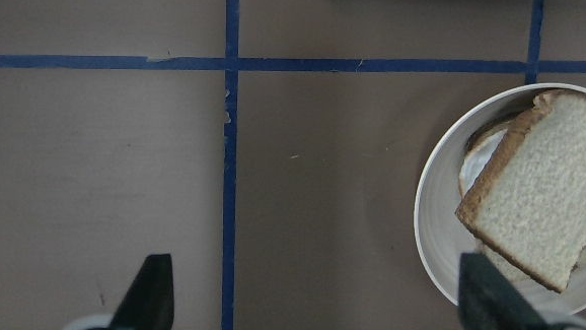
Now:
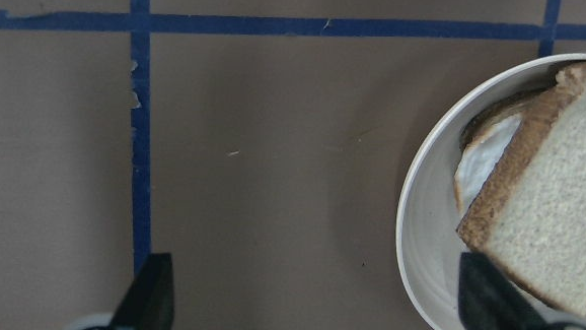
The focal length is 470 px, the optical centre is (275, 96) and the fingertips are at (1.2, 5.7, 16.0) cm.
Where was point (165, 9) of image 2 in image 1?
[248, 54]
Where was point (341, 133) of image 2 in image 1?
[373, 143]
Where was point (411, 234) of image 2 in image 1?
[428, 224]
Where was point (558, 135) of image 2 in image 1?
[531, 143]
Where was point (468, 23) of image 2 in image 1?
[468, 61]
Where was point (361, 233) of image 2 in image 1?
[389, 222]
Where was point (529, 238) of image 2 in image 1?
[512, 221]
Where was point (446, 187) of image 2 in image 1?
[454, 186]
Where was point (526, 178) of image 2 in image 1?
[506, 174]
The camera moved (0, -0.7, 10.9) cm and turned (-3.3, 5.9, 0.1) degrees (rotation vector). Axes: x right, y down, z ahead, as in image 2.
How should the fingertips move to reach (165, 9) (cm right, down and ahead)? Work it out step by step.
Same point in image 1: (248, 54)
Lens distortion: small
Without the rotation = (248, 54) rotated by (3.3, -5.9, -0.1) degrees = (199, 26)
Shift in x = 199 - 165 = 34 px
Pixels from centre = 199 - 275 = -76 px
Depth = (focal length × move right - pixels from centre × move ahead) / shift = (470 × 0 - (-76) × 10.9) / 34 = (0 - (-828.4)) / 34 = 828.4 / 34 = 24.4 cm
Right of the camera = (x - centre x) × depth / focal length = (165 - 275) × 24.4 / 470 = -5.7 cm
Down from the camera = (y - centre y) × depth / focal length = (9 - 96) × 24.4 / 470 = -4.5 cm
From the fingertips = (right, down, depth) - fingertips = (-5.7, -4.5, 24.4) - (1.2, 5.7, 16.0) = (-6.9, -10.2, 8.4) cm
Between the fingers? no
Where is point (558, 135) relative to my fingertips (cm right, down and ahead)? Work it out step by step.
Same point in image 1: (531, 143)
Lens distortion: small
Without the rotation = (531, 143) rotated by (3.3, -5.9, -0.1) degrees = (471, 114)
Shift in x = 471 - 558 = -87 px
Pixels from centre = 471 - 275 = 196 px
Depth = (focal length × move right - pixels from centre × move ahead) / shift = (470 × 0 - 196 × 10.9) / (-87) = (0 - 2136.4) / (-87) = -2136.4 / (-87) = 24.6 cm
Right of the camera = (x - centre x) × depth / focal length = (558 - 275) × 24.6 / 470 = 14.8 cm
Down from the camera = (y - centre y) × depth / focal length = (135 - 96) × 24.6 / 470 = 2.0 cm
From the fingertips = (right, down, depth) - fingertips = (14.8, 2.0, 24.6) - (1.2, 5.7, 16.0) = (13.6, -3.7, 8.6) cm
Between the fingers? no
